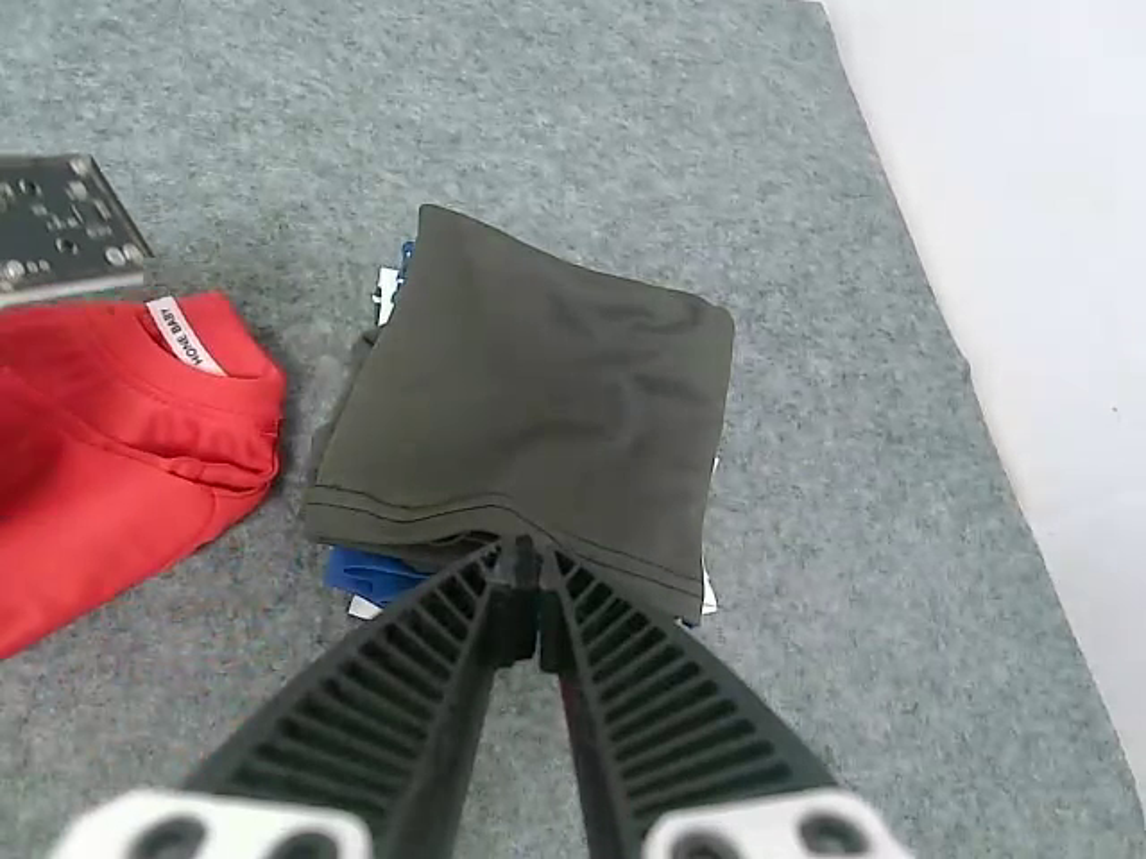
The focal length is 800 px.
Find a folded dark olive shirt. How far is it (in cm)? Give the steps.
Position in the image: (536, 403)
Edges: (358, 369), (717, 446)
Size in the image = sqrt((717 - 358)^2 + (446 - 369)^2) = 367 px
Actual size: about 15.6 cm
Depth = focal length * actual size / size in the image = 800 * 15.6 / 367 = 34.0 cm
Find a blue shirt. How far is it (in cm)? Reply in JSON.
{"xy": [367, 573], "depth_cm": 30.2}
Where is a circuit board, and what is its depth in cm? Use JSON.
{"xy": [63, 217], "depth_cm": 20.4}
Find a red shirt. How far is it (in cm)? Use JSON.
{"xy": [110, 448], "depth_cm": 29.2}
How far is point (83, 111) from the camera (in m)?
0.364
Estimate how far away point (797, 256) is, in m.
0.505
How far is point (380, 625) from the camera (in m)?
0.108
